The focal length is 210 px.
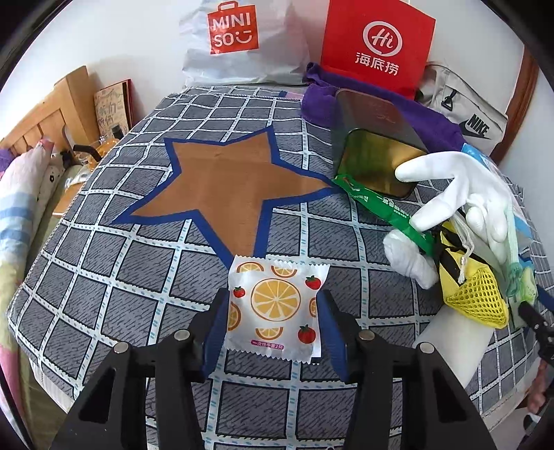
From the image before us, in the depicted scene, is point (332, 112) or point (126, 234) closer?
point (126, 234)

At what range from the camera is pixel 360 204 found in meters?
0.173

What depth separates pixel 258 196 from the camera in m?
0.166

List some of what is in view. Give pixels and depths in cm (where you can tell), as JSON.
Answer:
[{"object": "checked cloth", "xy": [104, 270], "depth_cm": 11.8}, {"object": "brown star", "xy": [235, 187], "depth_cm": 17.0}, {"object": "yellow mesh pouch", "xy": [478, 298]}, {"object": "white block", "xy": [454, 346]}, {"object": "white sachet", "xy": [275, 306], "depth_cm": 11.8}, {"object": "dark tin", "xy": [374, 145], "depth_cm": 14.3}]

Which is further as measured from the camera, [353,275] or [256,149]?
[256,149]

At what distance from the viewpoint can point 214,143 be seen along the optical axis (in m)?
0.203

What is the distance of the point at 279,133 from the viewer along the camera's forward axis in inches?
8.72

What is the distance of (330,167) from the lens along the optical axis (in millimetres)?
196

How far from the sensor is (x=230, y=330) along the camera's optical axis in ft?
0.371

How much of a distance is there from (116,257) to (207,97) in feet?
0.944

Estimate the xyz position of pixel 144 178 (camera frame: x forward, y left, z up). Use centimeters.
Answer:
(16.9, 12.2, 5.9)

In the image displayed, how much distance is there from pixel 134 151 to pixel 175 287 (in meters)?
0.178

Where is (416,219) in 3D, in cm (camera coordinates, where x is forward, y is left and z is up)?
(12.7, -10.2, 1.5)

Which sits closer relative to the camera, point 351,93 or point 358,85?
point 351,93

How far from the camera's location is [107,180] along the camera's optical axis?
0.161 meters

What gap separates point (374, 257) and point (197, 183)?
0.153m

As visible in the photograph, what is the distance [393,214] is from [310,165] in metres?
0.095

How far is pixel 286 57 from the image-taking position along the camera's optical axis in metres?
0.274
